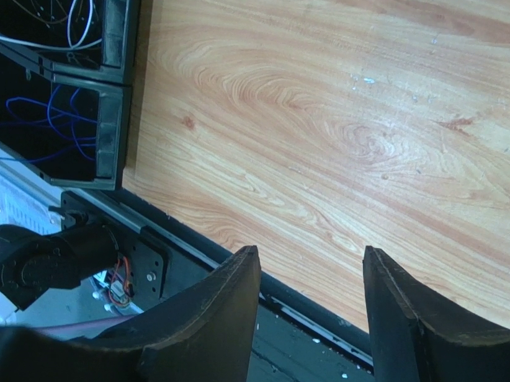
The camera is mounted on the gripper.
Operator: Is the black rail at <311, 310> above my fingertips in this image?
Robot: no
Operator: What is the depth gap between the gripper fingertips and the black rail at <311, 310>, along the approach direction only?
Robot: around 9.8 centimetres
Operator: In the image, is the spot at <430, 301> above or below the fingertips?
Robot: below
